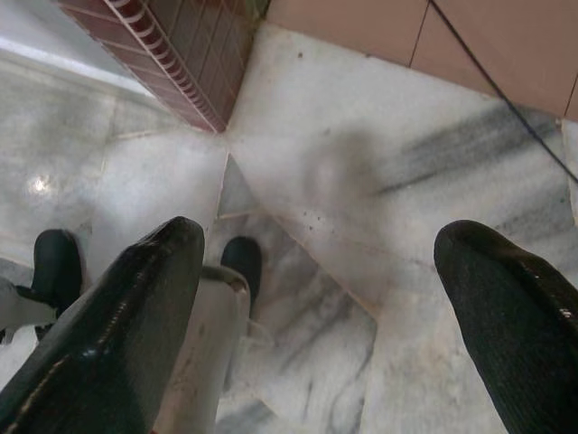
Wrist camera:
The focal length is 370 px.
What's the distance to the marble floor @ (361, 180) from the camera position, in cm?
63.5 cm.
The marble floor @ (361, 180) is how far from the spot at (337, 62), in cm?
That's roughly 20.9 cm.
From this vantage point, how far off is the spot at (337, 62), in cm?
The depth is 63.5 cm.
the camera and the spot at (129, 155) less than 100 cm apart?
yes
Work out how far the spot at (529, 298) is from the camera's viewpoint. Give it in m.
Around 0.065 m.
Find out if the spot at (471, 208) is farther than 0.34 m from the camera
yes
